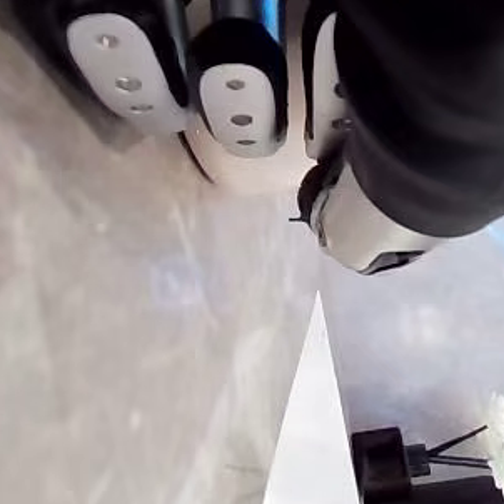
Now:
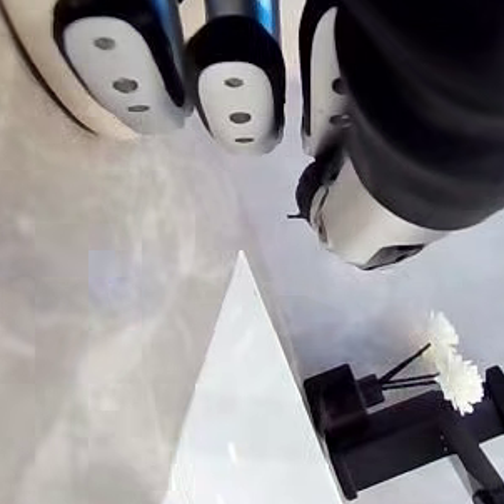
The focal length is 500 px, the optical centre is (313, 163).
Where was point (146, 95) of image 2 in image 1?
on the gripper
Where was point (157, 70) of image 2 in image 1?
on the gripper
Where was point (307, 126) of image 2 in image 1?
on the gripper
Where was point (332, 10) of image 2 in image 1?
on the gripper
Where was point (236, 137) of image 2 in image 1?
on the gripper
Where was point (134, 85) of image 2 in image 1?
on the gripper
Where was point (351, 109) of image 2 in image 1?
on the gripper
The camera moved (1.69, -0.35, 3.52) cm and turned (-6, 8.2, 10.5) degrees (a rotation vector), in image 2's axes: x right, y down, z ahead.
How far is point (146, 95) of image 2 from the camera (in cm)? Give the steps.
Match in image 1: it moves with the camera, so can't triangulate
Depth ≈ 10.9 cm
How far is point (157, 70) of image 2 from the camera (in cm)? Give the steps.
Match in image 1: it moves with the camera, so can't triangulate
Depth ≈ 10.0 cm
